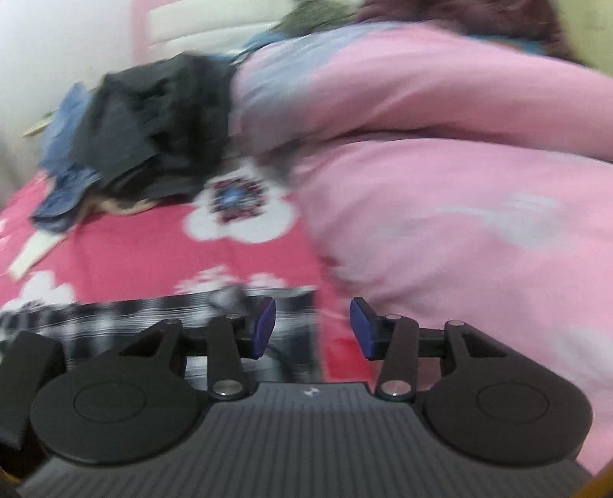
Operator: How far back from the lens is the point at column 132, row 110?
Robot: 356 millimetres
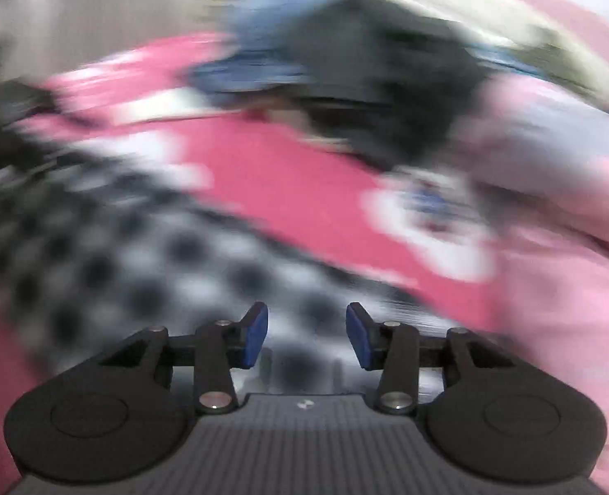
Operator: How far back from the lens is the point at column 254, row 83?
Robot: 375 millimetres
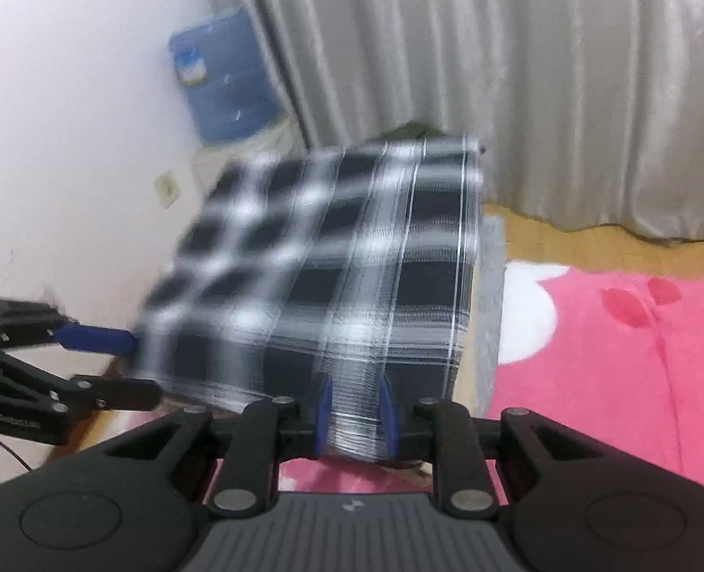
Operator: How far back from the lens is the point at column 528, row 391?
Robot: 214 millimetres
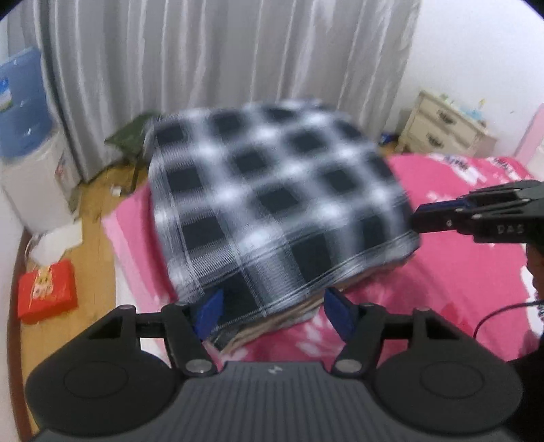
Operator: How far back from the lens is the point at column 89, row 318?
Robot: 657 millimetres
